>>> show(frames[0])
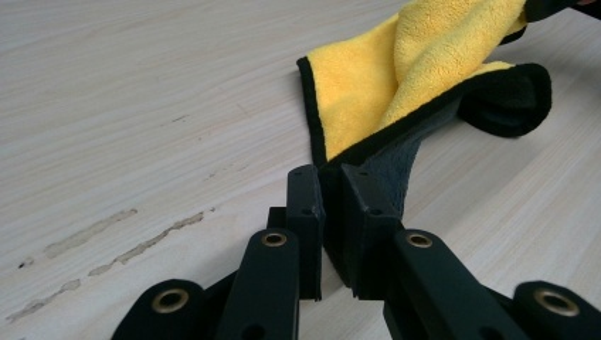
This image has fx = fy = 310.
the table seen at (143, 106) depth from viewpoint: 230 millimetres.
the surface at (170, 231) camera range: 171 millimetres.
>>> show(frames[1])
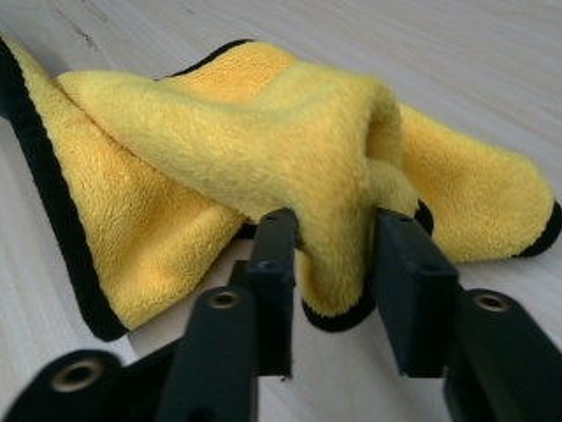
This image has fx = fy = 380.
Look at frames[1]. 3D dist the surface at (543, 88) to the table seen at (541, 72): 15 millimetres.
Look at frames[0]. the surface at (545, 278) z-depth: 177 millimetres.
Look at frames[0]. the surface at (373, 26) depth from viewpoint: 349 millimetres.
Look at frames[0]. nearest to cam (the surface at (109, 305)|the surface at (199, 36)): The surface at (109, 305).
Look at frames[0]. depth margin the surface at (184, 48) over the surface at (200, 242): 114 millimetres.
